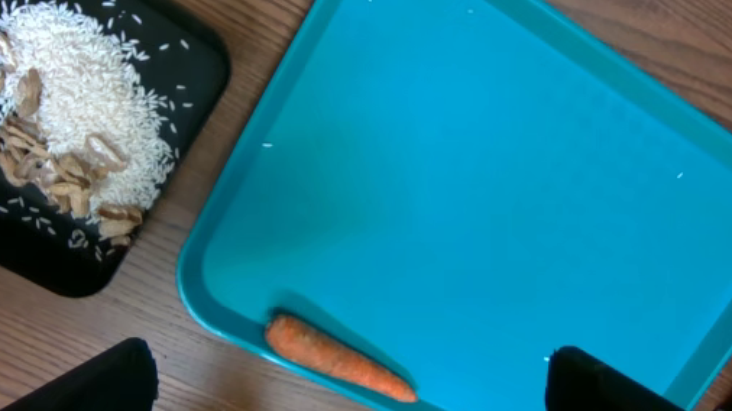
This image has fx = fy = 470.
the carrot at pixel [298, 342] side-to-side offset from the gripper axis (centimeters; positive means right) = -3.6
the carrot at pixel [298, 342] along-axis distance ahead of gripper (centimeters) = 17.0
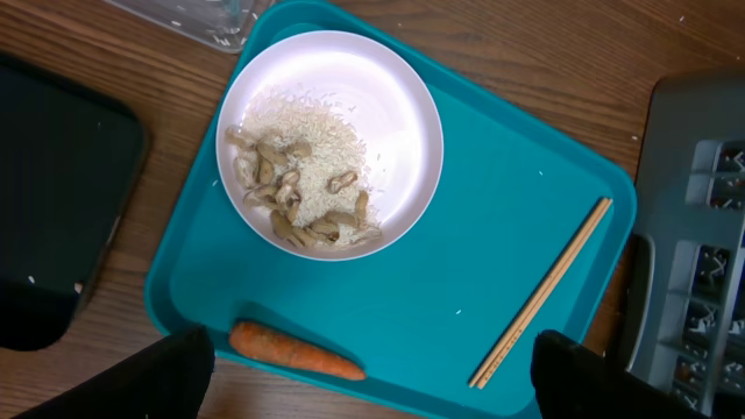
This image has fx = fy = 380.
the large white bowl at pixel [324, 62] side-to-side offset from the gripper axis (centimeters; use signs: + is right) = -4.1
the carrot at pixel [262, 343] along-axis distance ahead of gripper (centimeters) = 15.6
